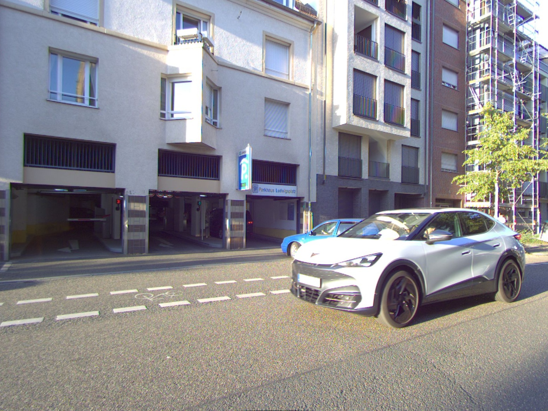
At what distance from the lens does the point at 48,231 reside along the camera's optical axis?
66.5 feet

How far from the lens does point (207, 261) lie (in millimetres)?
10465

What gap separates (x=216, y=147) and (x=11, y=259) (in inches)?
301

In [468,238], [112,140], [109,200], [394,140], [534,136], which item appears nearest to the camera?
[468,238]

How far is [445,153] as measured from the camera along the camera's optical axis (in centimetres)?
2315

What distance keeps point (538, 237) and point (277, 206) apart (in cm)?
1664

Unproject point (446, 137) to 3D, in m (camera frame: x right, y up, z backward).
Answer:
(11.80, 4.48, -22.93)

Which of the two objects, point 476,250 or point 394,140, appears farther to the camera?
point 394,140

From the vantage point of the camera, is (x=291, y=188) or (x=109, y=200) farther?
(x=109, y=200)

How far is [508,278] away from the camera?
589 centimetres

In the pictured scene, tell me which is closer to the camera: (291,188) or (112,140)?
(112,140)

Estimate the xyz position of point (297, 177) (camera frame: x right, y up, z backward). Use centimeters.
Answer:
(115, 127, -1614)

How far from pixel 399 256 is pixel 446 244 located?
3.40 feet

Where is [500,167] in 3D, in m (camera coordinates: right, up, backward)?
(9.80, 1.59, -14.50)

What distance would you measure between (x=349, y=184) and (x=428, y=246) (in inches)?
529

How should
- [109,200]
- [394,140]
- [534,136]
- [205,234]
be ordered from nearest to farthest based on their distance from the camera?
1. [205,234]
2. [109,200]
3. [394,140]
4. [534,136]

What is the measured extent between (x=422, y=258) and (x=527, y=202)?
27.2 meters

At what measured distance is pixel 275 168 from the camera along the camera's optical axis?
1575 centimetres

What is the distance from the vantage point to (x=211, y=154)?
15.4 meters

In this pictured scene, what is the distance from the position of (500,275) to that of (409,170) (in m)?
16.3

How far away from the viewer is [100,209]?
19.4 m

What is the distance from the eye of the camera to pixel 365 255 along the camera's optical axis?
4541mm

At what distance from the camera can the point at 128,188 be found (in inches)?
474
